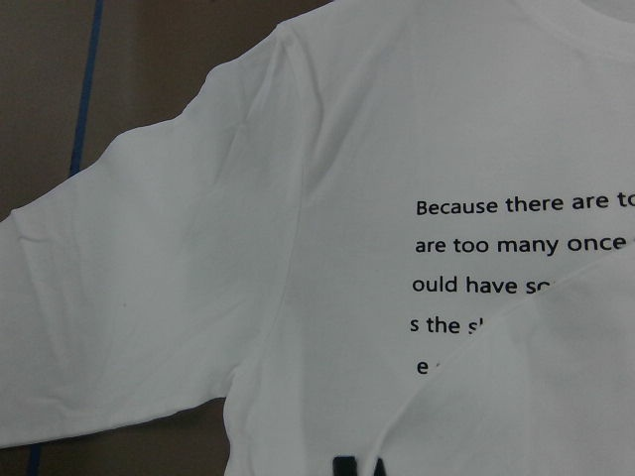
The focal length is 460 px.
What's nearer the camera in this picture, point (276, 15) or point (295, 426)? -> Point (295, 426).
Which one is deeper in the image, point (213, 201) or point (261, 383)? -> Point (213, 201).
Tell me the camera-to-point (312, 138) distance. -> 309 millimetres.
